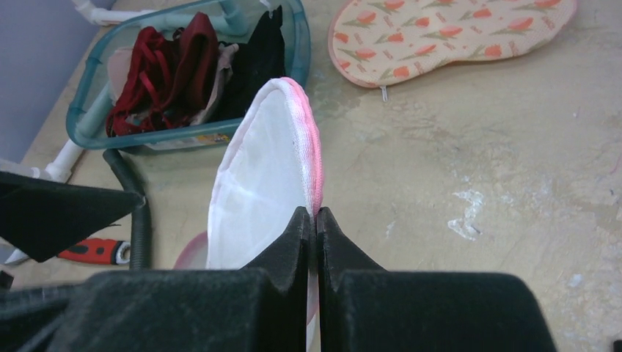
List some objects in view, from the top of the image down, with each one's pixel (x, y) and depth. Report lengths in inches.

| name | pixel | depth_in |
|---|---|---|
| teal plastic basket | [233, 20] | 20.8 |
| tulip print cloth | [372, 43] | 18.2 |
| black garment | [258, 61] | 17.1 |
| dark red garment | [168, 82] | 16.8 |
| white plastic pipe | [90, 122] | 19.0 |

